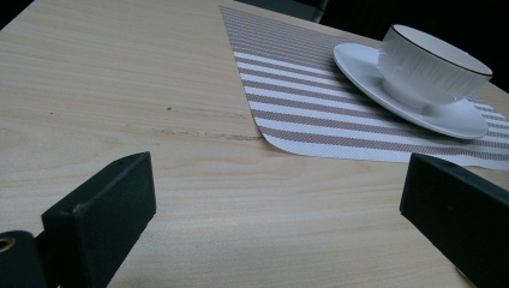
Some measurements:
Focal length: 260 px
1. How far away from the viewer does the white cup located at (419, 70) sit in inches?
10.2
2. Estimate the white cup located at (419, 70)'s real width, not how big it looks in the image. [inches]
3.9
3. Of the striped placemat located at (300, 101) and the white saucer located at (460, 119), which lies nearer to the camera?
striped placemat
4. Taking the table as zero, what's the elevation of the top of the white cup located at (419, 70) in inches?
2.7
